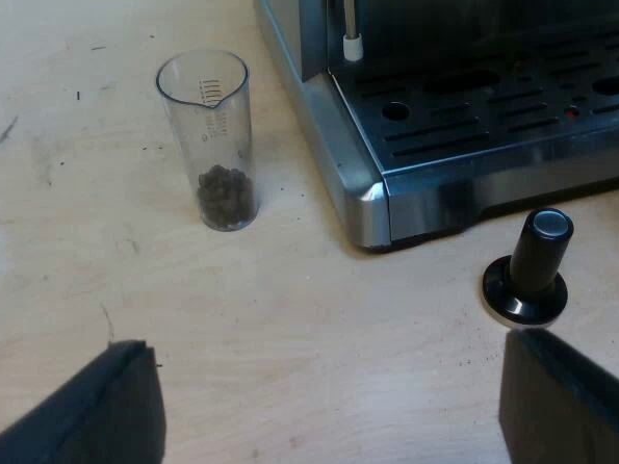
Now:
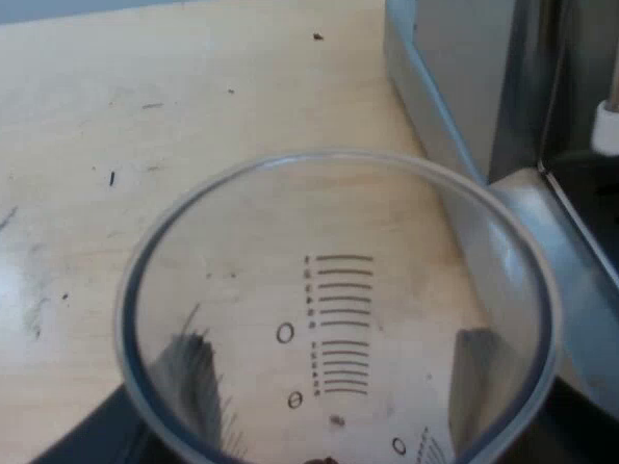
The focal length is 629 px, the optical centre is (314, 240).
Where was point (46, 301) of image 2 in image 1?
[50, 166]
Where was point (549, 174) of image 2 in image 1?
[332, 75]
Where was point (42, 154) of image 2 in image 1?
[26, 82]
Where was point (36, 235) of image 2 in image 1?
[35, 131]
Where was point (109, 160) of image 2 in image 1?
[74, 84]
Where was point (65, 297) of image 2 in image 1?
[62, 163]
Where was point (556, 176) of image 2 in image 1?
[335, 76]
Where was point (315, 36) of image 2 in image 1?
out of view
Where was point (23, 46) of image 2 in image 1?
out of view
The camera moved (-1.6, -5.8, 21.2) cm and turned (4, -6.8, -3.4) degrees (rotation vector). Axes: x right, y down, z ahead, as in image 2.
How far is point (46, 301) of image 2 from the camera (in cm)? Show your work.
Same point in image 1: (50, 166)
Lens distortion: small
Corrected for the turn = (50, 166) rotated by (-4, 6.8, 3.4) degrees = (139, 200)
Parallax in y = 200 - 301 = -101 px
Pixels from centre = 200 - 240 = -40 px
Depth = (focal length × move down - pixels from centre × move ahead) / parallax = (629 × (-5.8) - (-40) × 21.2) / (-101) = (-3648.2 - (-848)) / (-101) = -2800.2 / (-101) = 27.7 cm
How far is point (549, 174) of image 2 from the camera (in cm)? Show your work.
Same point in image 1: (332, 75)
Lens distortion: small
Corrected for the turn = (332, 75) rotated by (-4, 6.8, 3.4) degrees = (415, 123)
Parallax in x = 415 - 549 = -134 px
Pixels from centre = 415 - 314 = 101 px
Depth = (focal length × move right - pixels from centre × move ahead) / parallax = (629 × (-1.6) - 101 × 21.2) / (-134) = (-1006.4 - 2141.2) / (-134) = -3147.6 / (-134) = 23.5 cm
